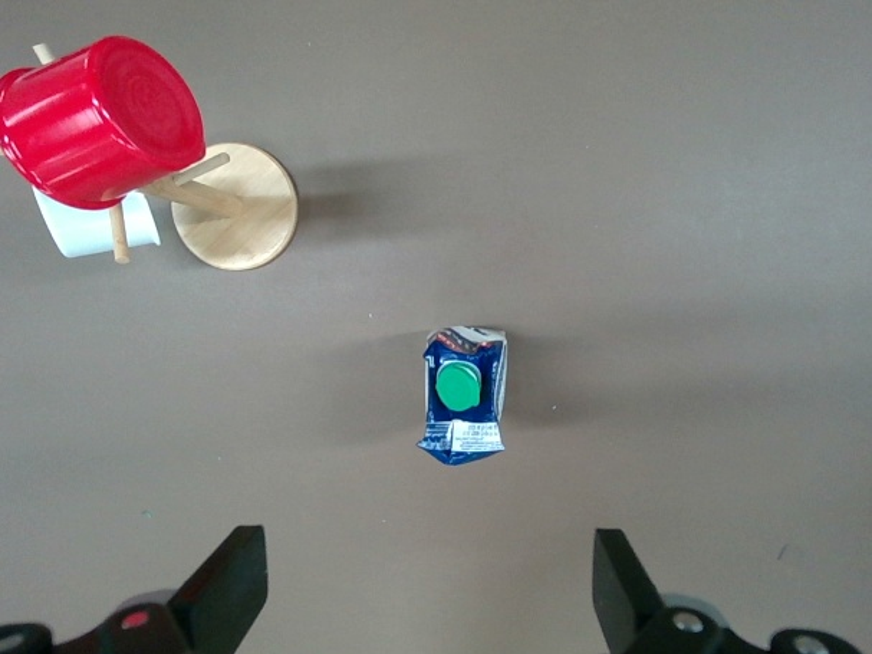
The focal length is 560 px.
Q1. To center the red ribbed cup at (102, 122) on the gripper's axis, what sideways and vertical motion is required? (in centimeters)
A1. 16.2cm left / 16.2cm up.

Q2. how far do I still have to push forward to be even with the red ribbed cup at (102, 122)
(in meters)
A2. 0.113m.

